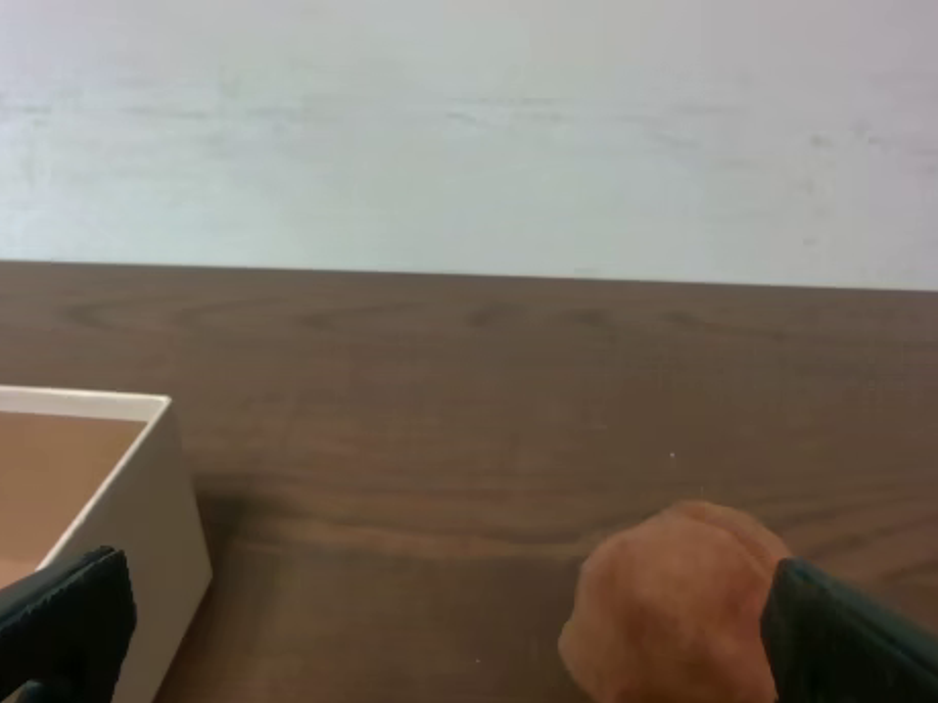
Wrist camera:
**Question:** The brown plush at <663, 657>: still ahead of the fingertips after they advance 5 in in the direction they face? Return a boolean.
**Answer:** False

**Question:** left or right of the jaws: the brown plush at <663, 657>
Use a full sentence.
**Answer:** From the hand's current position, the brown plush at <663, 657> is to the right.

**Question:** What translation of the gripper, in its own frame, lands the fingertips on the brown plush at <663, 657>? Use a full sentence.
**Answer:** In the gripper's frame, the offset from the fingertips to the brown plush at <663, 657> is 2.8 in to the right, 3.9 in down and 3.1 in forward.

